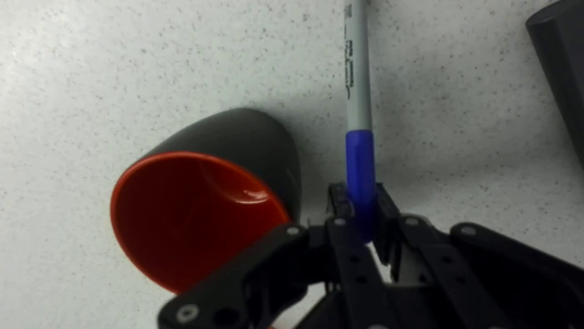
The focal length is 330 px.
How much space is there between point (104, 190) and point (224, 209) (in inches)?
4.32

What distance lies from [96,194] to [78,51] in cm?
11.2

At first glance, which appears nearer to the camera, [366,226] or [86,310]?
[366,226]

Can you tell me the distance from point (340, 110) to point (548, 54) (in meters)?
0.106

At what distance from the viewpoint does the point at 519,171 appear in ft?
0.677

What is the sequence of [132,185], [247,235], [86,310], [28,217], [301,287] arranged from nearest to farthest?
[301,287] < [132,185] < [247,235] < [28,217] < [86,310]

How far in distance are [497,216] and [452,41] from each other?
0.121 m

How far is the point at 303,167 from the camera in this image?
228mm

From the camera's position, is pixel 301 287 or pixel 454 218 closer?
pixel 301 287

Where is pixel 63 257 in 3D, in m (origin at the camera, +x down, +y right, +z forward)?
(0.085, -0.211, 0.308)

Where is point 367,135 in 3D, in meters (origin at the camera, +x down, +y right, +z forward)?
(-0.013, 0.032, 0.147)

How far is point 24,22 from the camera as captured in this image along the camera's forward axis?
0.688 feet

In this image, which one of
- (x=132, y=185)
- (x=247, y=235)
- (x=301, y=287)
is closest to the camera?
(x=301, y=287)

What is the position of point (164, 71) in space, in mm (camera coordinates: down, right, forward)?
(-59, -81, 211)

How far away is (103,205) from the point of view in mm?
272

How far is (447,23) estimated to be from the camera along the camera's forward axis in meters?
0.176

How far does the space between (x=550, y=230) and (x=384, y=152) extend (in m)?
0.122

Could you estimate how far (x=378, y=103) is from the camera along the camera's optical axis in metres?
0.200

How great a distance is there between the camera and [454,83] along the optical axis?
0.189 m

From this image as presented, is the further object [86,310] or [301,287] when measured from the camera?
[86,310]

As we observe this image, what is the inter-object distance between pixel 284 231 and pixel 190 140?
59 millimetres

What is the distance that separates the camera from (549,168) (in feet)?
0.665

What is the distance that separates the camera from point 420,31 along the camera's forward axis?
0.179 metres
